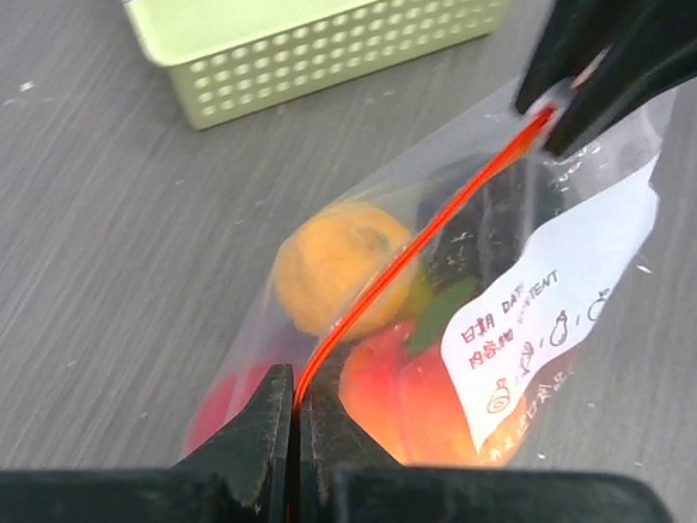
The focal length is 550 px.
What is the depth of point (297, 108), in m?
0.439
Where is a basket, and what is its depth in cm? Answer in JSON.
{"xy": [245, 45], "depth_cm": 36.4}
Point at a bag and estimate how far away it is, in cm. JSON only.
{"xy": [444, 345], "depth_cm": 16.8}
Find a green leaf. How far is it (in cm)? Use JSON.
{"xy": [447, 302], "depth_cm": 18.2}
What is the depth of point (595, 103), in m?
0.138
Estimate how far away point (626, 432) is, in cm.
35.4
